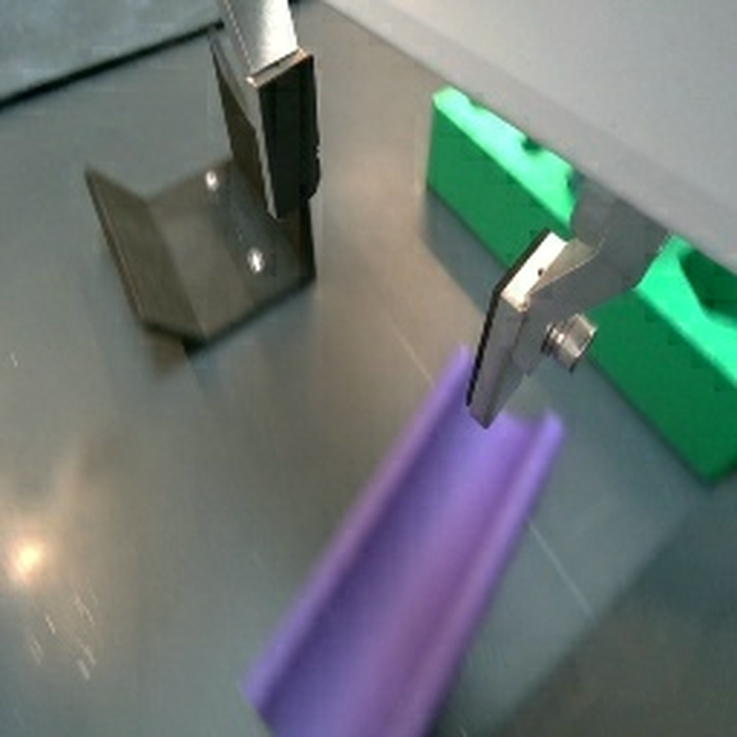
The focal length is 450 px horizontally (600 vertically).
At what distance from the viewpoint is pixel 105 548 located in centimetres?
21.8

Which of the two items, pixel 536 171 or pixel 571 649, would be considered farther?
pixel 536 171

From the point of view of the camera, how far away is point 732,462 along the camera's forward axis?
0.700ft

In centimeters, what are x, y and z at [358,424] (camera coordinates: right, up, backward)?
(-0.1, -2.3, -24.7)

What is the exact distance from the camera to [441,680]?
0.525ft

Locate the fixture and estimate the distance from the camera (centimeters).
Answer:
(188, 263), 29.5 centimeters

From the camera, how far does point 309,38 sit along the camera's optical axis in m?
0.443

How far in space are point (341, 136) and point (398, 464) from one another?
246 millimetres

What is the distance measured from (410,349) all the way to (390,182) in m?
0.121

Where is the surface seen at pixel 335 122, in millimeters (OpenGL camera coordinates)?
(-21, 156, -377)

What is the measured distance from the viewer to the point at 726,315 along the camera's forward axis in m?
0.255

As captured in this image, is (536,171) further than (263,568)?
Yes

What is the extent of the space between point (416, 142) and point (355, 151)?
50 millimetres

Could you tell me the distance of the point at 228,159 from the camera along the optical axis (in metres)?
0.344

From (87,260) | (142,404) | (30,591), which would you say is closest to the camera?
(30,591)

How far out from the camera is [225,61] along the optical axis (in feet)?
0.965

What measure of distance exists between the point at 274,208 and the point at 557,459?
17.2 cm

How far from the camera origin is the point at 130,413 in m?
0.252
